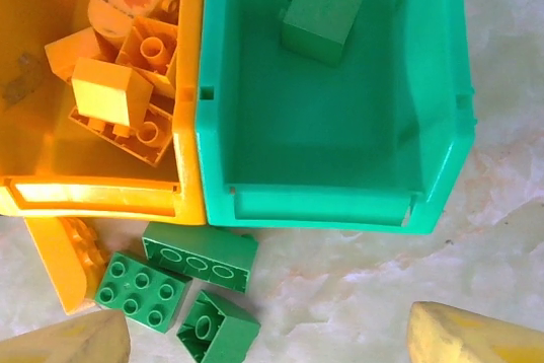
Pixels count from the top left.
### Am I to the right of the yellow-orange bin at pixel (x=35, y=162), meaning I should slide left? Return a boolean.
true

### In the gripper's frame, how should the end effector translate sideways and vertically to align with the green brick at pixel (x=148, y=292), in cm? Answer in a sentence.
The sideways and vertical offset from the gripper's axis to the green brick at pixel (x=148, y=292) is 6.7 cm left and 8.9 cm down.

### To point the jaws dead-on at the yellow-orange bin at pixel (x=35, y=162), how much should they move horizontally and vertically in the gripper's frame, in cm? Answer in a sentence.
Aligning the claw with the yellow-orange bin at pixel (x=35, y=162) in gripper coordinates takes 14.0 cm left and 2.4 cm down.

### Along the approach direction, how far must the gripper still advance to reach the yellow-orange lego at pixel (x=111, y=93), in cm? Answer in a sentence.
The forward distance from the fingertips along the tool axis to the yellow-orange lego at pixel (x=111, y=93) is 13.5 cm.

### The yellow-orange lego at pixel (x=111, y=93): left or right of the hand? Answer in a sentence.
With respect to the fingers, the yellow-orange lego at pixel (x=111, y=93) is located on the left.

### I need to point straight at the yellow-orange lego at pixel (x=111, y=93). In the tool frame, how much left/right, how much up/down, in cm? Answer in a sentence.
To line the gripper up with the yellow-orange lego at pixel (x=111, y=93) in its own frame, it should move 7.9 cm left and 2.2 cm up.

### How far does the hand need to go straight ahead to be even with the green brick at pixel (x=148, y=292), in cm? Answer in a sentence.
The along-axis distance from the fingertips to the green brick at pixel (x=148, y=292) works out to 11.1 cm.

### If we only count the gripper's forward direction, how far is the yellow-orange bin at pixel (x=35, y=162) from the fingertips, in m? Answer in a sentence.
Along where the gripper points, the separation between its tips and the yellow-orange bin at pixel (x=35, y=162) is 0.152 m.

